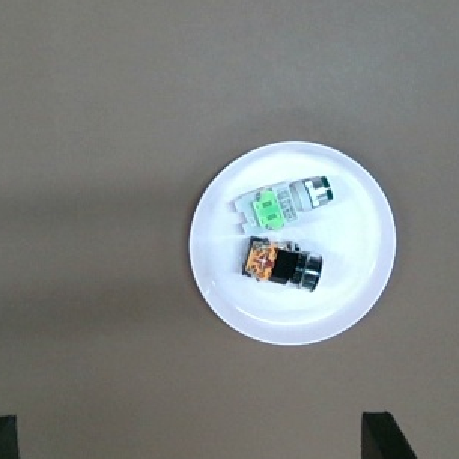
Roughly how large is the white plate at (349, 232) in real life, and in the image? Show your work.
Real size ~ 18.4 cm
Edges: (190, 243), (395, 243)
Apparent size = 395 - 190 = 205 px
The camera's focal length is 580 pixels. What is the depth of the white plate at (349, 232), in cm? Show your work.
Distance = focal length * real size / apparent size = 580 * 18.4 / 205 = 52.1 cm
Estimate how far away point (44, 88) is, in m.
0.507
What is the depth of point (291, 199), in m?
0.498
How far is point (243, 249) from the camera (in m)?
0.530
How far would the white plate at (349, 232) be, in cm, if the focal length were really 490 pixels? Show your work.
Distance = focal length * real size / apparent size = 490 * 18.4 / 205 = 44.0 cm
